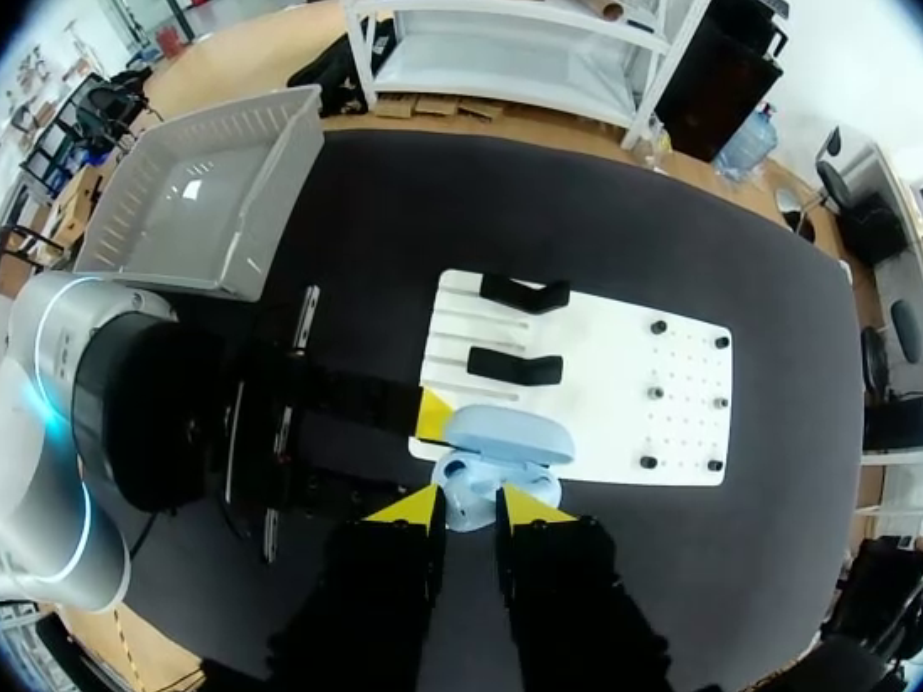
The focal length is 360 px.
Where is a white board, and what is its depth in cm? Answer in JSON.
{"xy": [612, 355], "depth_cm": 29.2}
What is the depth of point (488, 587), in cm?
25.3
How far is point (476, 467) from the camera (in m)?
0.130
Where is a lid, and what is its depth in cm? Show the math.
Position in the image: (511, 435)
Edges: (447, 424), (571, 445)
Size in pixels = sqrt((571 - 447)^2 + (445 - 424)^2) = 126 px
Real size ≈ 4.4 cm
Distance from the camera = focal length * real size / size in pixels = 360 * 4.4 / 126 = 12.6 cm
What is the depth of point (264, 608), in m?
0.231
